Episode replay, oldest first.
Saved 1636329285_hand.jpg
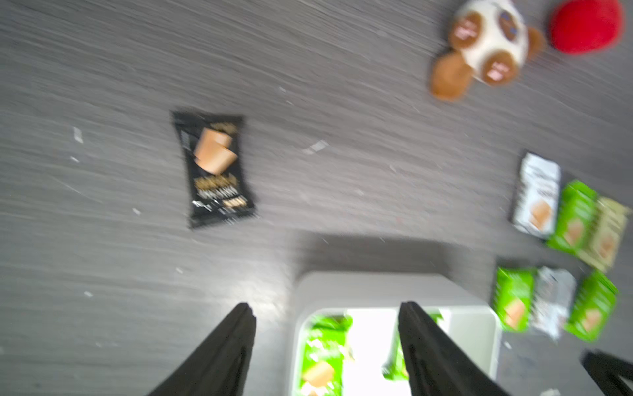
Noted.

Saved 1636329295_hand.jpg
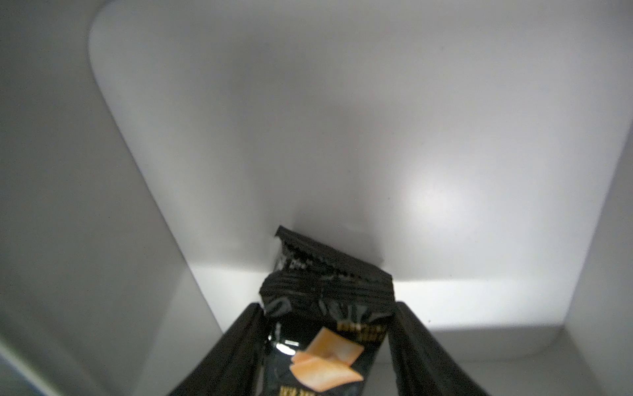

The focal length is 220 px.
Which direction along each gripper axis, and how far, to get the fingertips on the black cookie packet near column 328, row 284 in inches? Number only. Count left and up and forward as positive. -0.1, +0.8, -0.1
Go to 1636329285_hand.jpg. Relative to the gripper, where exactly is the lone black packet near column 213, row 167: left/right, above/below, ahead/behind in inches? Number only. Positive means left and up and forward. +3.4, +0.9, +4.3
